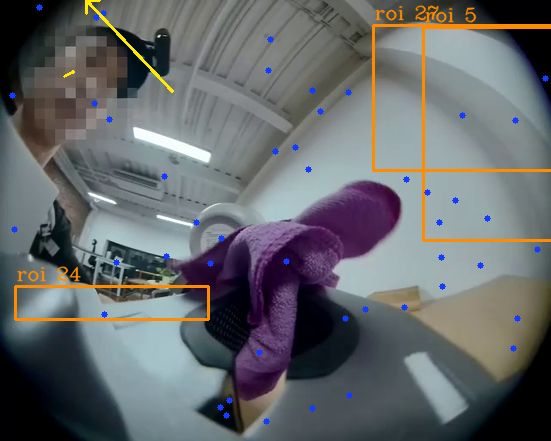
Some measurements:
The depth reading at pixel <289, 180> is 1.48 m.
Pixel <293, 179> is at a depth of 1.43 m.
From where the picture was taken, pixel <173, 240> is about 3.45 m away.
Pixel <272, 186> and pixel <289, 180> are 0.38 m apart.
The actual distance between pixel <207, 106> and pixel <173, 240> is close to 3.82 m.
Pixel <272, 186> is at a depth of 1.80 m.
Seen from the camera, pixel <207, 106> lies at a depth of 1.36 m.
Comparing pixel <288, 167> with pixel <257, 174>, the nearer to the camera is pixel <288, 167>.
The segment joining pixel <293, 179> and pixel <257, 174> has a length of 0.87 m.
